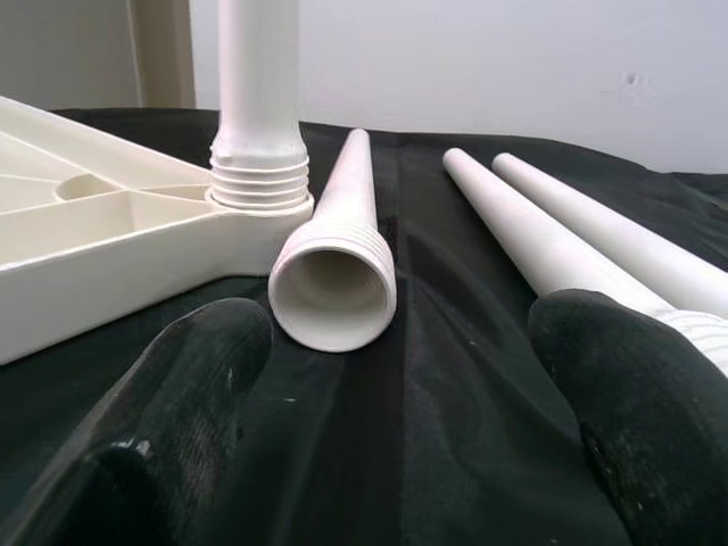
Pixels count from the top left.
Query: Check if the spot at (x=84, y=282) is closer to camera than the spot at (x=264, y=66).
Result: Yep
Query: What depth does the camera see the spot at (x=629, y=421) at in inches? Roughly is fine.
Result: 3
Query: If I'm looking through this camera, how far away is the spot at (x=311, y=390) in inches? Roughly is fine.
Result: 6
